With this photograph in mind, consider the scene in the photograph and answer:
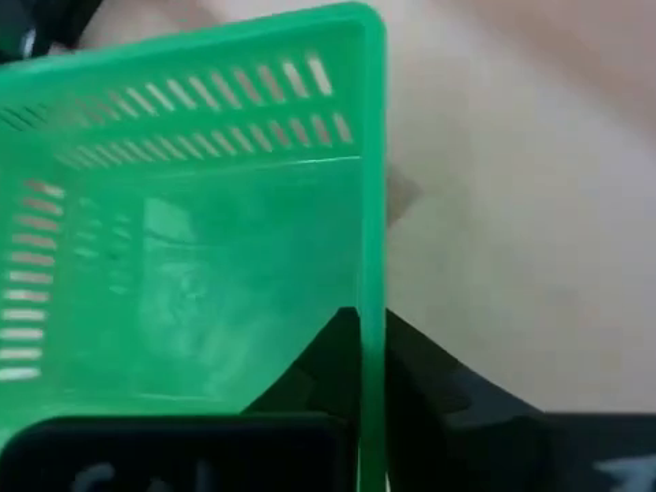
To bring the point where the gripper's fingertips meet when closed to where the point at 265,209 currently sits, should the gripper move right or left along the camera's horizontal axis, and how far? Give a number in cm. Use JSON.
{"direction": "left", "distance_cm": 3.3}

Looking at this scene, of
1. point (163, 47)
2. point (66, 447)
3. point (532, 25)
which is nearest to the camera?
point (66, 447)

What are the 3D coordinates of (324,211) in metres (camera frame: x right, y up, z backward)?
(-0.001, 0.013, -0.167)

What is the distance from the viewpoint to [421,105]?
16.5 cm

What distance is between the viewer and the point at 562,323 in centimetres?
13.1

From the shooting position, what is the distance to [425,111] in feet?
0.54

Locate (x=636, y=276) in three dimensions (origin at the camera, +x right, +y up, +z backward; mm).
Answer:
(87, -9, -125)

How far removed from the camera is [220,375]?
0.555 ft

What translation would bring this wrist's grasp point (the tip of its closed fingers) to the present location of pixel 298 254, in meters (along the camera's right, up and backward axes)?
(-0.019, 0.017, -0.059)

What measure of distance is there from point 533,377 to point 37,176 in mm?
202

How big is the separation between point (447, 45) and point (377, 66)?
0.255 ft

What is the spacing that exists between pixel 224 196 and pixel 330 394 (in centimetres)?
13.1

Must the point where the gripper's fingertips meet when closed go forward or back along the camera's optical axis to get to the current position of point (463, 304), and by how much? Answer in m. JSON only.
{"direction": "forward", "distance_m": 0.035}

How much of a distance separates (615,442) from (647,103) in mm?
133

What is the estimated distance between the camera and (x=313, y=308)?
16.3 centimetres

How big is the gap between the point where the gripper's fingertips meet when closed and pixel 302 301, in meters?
0.06

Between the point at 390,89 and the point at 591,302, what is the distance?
0.10m

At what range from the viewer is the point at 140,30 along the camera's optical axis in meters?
0.25

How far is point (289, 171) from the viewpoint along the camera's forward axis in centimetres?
17.4

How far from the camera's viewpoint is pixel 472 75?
15.8 cm

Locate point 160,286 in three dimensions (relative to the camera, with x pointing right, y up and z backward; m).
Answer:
(-0.070, -0.017, -0.182)

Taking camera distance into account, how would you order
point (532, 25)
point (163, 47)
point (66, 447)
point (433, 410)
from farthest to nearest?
point (532, 25) > point (163, 47) > point (433, 410) > point (66, 447)

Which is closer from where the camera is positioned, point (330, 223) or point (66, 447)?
point (66, 447)

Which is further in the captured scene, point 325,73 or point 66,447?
point 325,73

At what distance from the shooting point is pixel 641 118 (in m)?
0.13

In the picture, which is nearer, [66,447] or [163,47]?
[66,447]

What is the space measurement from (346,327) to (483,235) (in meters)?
0.07
